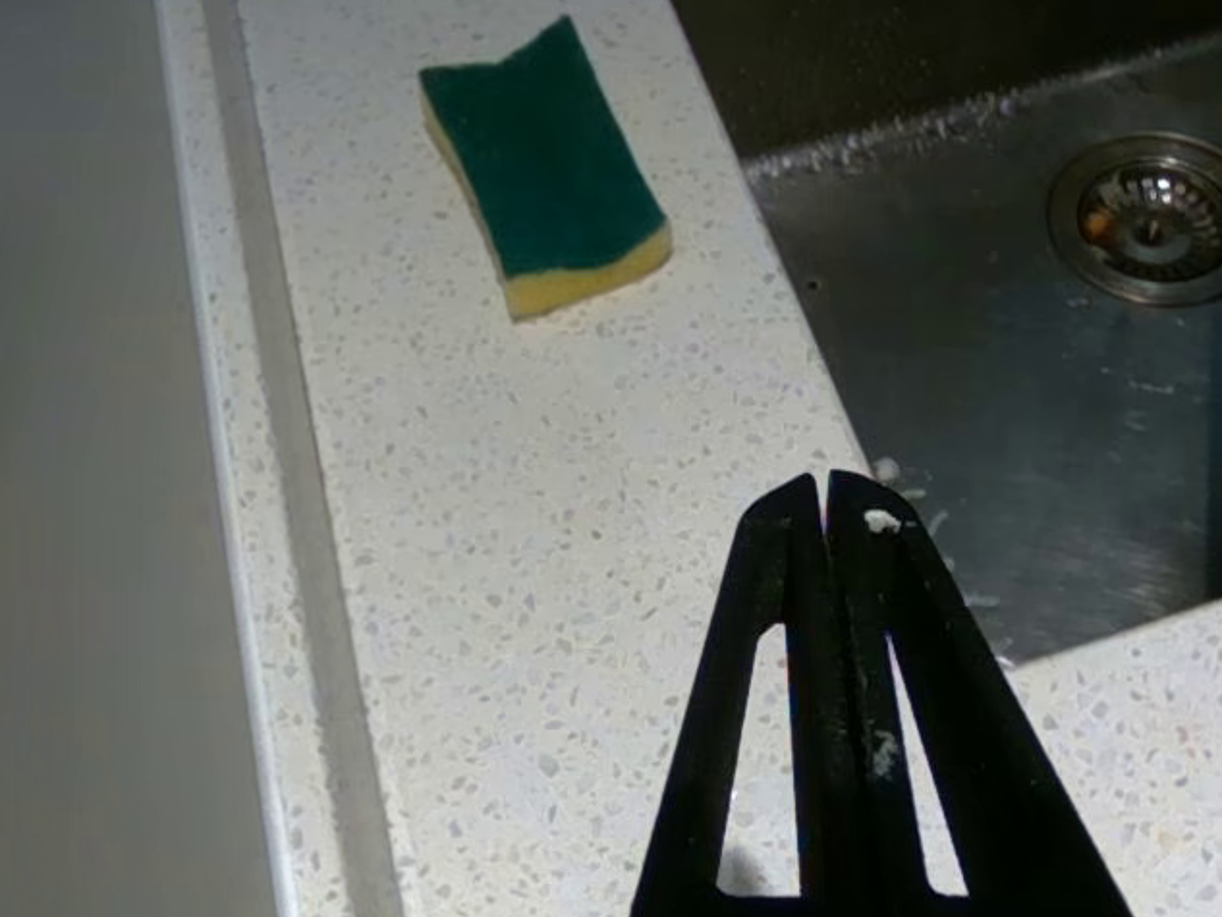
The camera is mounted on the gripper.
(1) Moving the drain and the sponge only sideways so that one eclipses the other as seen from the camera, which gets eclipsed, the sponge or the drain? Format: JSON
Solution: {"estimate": "the drain"}
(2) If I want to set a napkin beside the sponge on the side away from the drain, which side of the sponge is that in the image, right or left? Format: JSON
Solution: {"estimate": "left"}
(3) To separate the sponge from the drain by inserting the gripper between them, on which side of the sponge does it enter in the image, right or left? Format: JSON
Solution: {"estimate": "right"}
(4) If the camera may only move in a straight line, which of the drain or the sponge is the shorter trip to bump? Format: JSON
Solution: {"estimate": "the sponge"}
